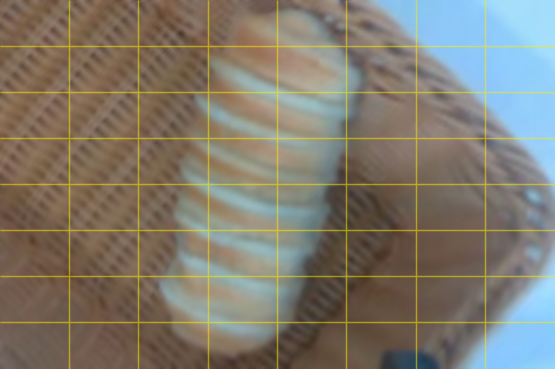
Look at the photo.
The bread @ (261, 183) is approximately 0.06 meters in width.
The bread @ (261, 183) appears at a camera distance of 0.31 meters.
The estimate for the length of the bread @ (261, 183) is 0.15 meters.
